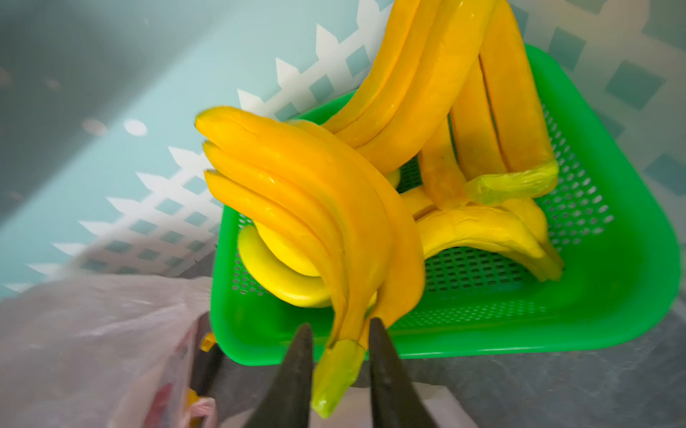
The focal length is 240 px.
(1) Who is nearer to the camera, point x=584, y=387 or point x=592, y=332?
Solution: point x=592, y=332
(2) How far away does point x=158, y=55 sit from the point where this was shot in mm? Just the number.
Solution: 260
(3) Camera-to-point x=390, y=82 range in mm? Just the number.
Solution: 221
